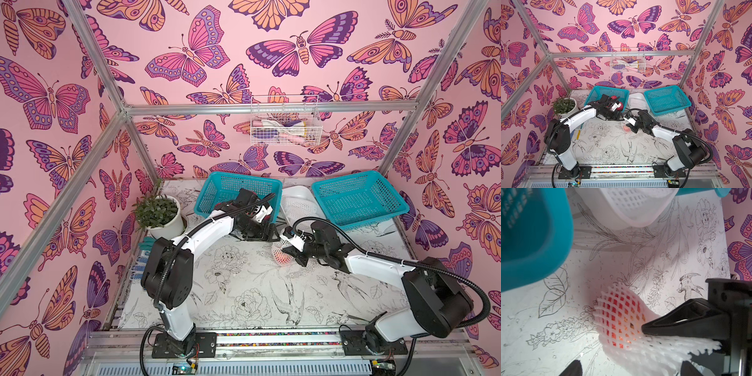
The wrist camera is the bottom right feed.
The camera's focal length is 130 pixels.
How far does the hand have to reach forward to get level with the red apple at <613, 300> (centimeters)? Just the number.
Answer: 8.9
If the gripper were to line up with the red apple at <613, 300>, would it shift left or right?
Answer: left
